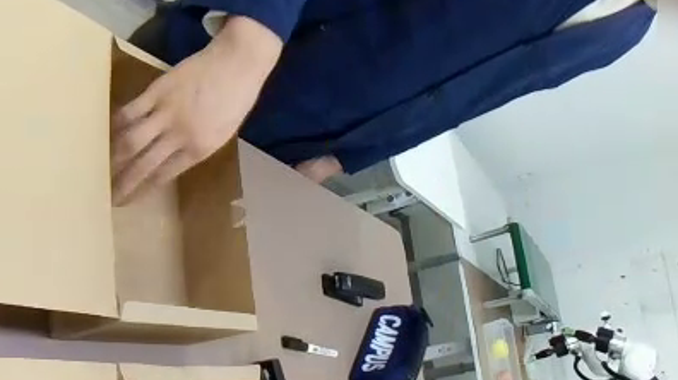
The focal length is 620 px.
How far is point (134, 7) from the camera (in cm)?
169.5
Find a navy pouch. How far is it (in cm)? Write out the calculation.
Location: (384, 362)
Edge pixels: (358, 347), (420, 369)
Size in pixels = sqrt((420 - 358)^2 + (369 - 347)^2) = 66 px
True size: about 11.2 cm
Distance = focal length * true size / size in pixels = 620 * 11.2 / 66 = 105.2 cm
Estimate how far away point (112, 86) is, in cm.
53.6
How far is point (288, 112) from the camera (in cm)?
83.4
